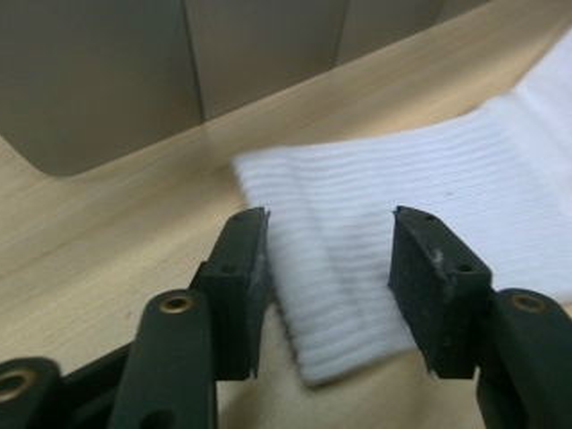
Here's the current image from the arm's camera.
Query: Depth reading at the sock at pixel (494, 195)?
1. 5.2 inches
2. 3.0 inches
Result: 1
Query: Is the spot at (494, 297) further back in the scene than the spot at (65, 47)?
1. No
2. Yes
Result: 1
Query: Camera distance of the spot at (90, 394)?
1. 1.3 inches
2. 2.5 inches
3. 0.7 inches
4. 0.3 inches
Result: 2
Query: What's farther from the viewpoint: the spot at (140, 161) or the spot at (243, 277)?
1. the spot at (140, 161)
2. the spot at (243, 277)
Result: 1
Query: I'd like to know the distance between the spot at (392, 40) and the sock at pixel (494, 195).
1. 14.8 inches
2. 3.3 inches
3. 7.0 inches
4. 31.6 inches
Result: 2
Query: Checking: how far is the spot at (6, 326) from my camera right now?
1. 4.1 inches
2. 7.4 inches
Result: 1
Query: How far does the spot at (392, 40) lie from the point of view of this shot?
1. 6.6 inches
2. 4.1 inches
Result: 1
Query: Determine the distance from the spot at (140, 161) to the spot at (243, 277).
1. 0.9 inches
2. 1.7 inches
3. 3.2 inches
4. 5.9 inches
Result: 3
